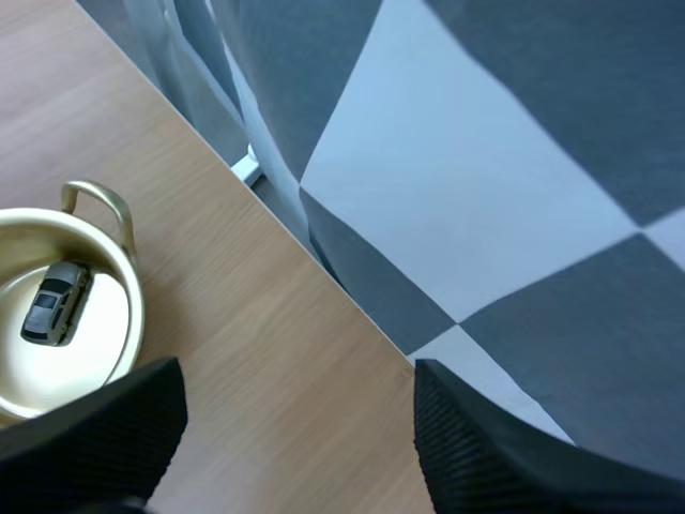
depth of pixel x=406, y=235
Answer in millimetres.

281 mm.

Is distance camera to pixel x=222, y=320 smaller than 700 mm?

yep

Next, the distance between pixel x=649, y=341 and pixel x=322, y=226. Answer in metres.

It's about 0.231 m.

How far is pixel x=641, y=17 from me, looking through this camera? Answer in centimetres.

It's roughly 12.7 cm from the lens.

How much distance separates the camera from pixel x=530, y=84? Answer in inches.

6.5 in.

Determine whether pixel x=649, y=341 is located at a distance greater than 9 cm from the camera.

yep

